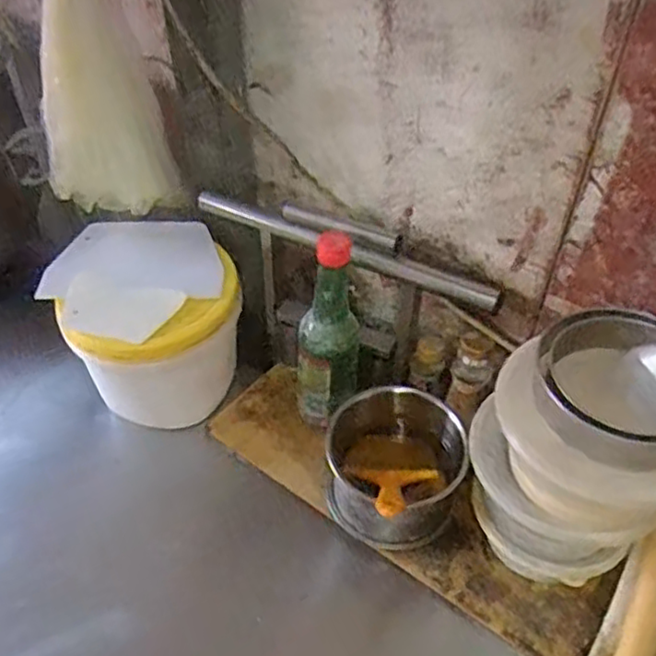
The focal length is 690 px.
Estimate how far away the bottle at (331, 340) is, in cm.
69.5
